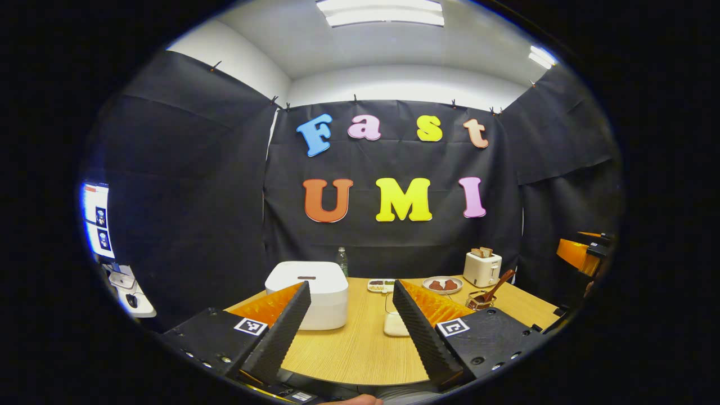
* **3D distance between point 367,243 and point 381,253:** 10 centimeters
* **direct distance point 468,167–point 456,152:** 13 centimeters
* **depth to point 367,243:** 99 centimeters
* **point 456,152 z-depth:** 96 centimeters
* **point 349,99 camera depth:** 111 centimeters
* **range to point 423,131:** 101 centimeters
